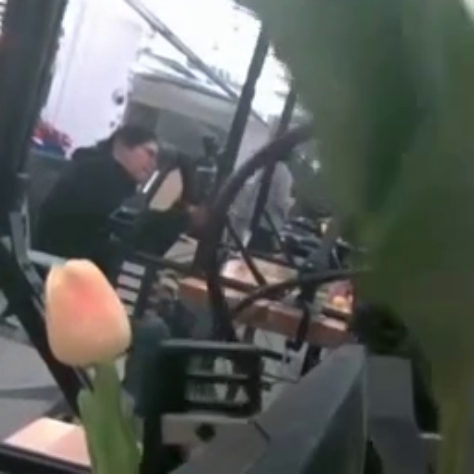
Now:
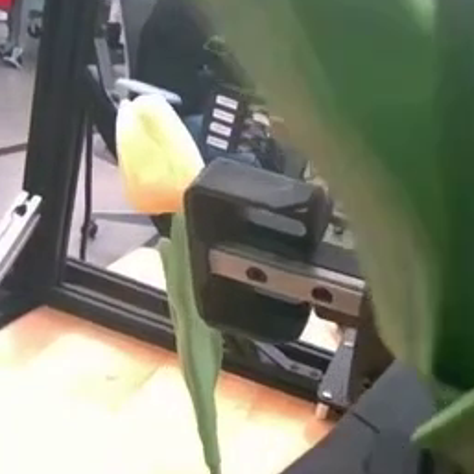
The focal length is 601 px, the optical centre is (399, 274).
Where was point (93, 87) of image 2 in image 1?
[3, 257]
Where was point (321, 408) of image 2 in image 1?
out of view
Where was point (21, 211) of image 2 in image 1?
out of view
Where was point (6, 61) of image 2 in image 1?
out of view
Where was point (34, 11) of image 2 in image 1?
out of view
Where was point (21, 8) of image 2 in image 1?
out of view
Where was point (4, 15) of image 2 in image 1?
out of view
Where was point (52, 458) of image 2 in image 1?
out of view
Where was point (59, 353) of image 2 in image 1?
out of view
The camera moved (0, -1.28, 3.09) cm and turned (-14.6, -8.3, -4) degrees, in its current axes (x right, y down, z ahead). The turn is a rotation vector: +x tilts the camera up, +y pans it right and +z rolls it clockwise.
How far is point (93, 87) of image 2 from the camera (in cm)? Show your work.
Match in image 1: (3, 257)
Lens distortion: small
With the camera's turn undone = (3, 257) rotated by (14.6, 8.3, 4) degrees = (111, 83)
Shift in x = 111 - 93 = 18 px
Pixels from centre = 111 - 399 = -288 px
Depth = (focal length × move right - pixels from centre × move ahead) / shift = (601 × 0 - (-288) × 3.09) / 18 = (0 - (-889.92)) / 18 = 889.92 / 18 = 49.4 cm
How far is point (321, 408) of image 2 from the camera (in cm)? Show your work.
Match in image 1: out of view, so can't triangulate
Depth ≈ 56.2 cm
